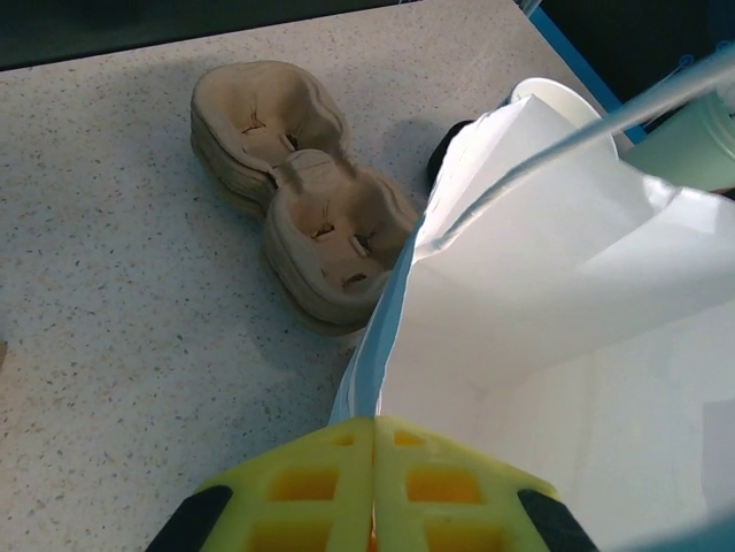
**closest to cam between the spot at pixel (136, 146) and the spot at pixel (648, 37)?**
spot at pixel (136, 146)

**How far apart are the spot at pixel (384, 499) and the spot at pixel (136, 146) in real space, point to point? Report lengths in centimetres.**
39.9

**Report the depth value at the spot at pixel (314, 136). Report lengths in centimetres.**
36.0

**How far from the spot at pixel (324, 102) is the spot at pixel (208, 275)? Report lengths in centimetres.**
16.4

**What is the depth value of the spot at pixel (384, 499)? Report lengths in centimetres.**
6.0

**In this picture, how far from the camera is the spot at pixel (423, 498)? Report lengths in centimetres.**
7.1

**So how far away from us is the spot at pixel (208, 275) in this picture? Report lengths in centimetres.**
35.5

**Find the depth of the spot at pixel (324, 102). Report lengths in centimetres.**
35.1

